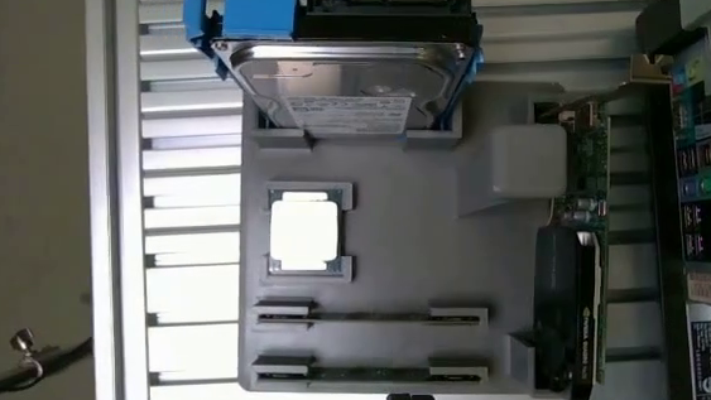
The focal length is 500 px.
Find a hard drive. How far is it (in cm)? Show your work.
Location: (335, 64)
Edges: (207, 55), (476, 71)
Size in pixels = √((476 − 207)² + (71 − 55)²) = 269 px
Physical size ≈ 11.0 cm
Depth = focal length × physical size ÷ size in pixels = 500 × 11.0 ÷ 269 = 20.4 cm
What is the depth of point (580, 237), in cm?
26.1
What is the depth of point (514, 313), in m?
0.325
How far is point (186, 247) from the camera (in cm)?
33.7
